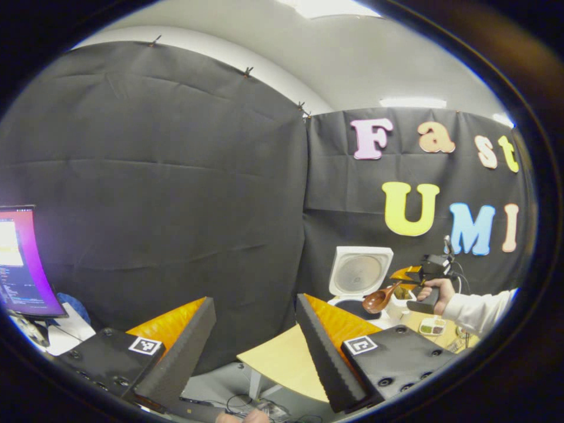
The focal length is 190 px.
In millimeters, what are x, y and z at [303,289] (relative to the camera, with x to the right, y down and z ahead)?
(185, 689, 1356)

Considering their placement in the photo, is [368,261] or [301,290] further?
[301,290]

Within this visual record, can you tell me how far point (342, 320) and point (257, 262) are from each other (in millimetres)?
982

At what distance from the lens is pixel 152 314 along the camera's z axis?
0.558 metres

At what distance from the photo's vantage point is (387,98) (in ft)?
7.644

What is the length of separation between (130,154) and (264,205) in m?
0.749

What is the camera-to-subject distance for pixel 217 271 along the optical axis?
2.715 ft

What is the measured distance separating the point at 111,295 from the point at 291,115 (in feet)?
5.445

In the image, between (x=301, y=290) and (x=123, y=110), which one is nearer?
(x=123, y=110)

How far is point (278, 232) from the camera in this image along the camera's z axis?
1156 mm

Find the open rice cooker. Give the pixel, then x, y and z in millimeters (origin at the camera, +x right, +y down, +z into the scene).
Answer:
(358, 273), at (356, 312, 761)

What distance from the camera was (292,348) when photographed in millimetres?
558

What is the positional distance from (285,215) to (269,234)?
18.9 cm

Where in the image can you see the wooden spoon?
(378,299)

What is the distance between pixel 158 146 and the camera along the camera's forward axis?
585mm

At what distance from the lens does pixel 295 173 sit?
128.1cm

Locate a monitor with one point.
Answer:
(11, 261)

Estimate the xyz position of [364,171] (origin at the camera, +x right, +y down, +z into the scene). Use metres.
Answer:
(0.562, -0.300, 1.156)

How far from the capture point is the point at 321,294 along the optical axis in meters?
1.267

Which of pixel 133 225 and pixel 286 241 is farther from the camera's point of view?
pixel 286 241
